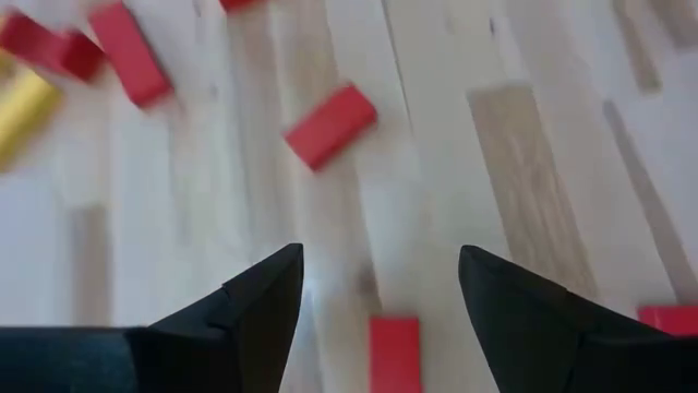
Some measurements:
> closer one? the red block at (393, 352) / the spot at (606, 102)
red block at (393, 352)
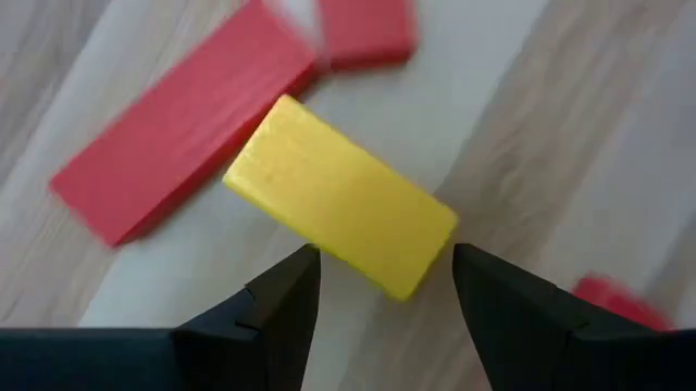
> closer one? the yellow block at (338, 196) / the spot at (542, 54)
yellow block at (338, 196)
